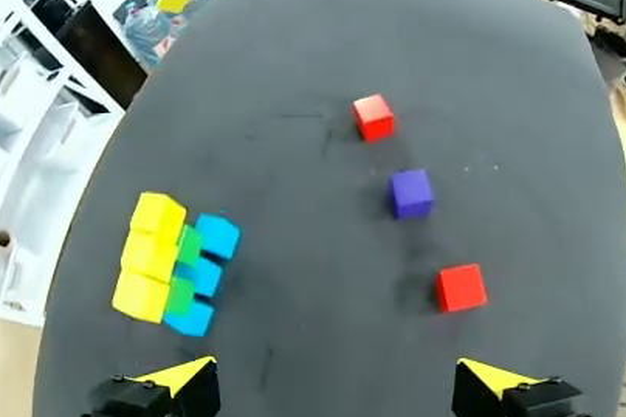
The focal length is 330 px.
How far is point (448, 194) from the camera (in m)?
0.279
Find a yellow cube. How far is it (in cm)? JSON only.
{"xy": [138, 298], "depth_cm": 20.0}
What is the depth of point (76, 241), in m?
0.341
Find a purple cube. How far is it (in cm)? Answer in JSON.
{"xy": [409, 183], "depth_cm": 25.5}
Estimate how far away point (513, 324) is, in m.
0.235
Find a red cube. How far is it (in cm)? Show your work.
Pixel: (462, 282)
Edges: (456, 267), (464, 309)
Apparent size = √((464 − 456)² + (309 − 267)²) = 43 px
True size ≈ 3.1 cm
Depth = focal length × true size ÷ apparent size = 330 × 3.1 ÷ 43 = 23.8 cm
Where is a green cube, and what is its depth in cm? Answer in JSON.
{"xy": [183, 290], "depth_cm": 24.5}
